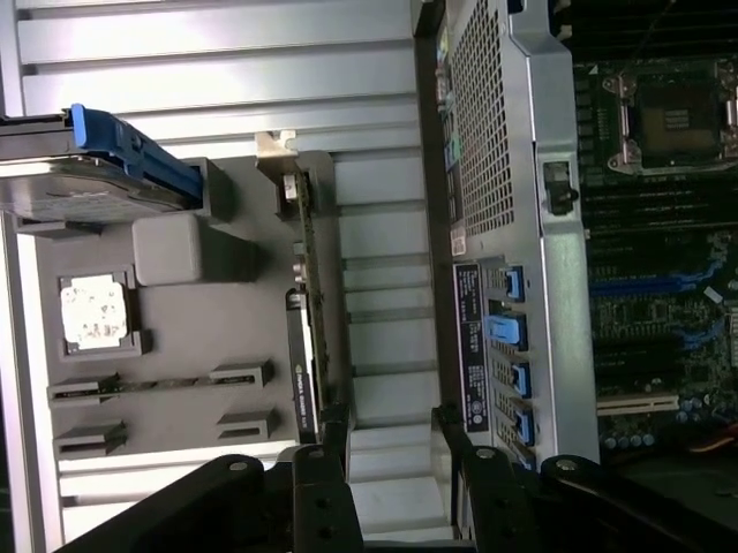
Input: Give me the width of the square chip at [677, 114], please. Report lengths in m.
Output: approximately 0.061 m
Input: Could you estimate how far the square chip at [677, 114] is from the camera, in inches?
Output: approximately 12.5 in
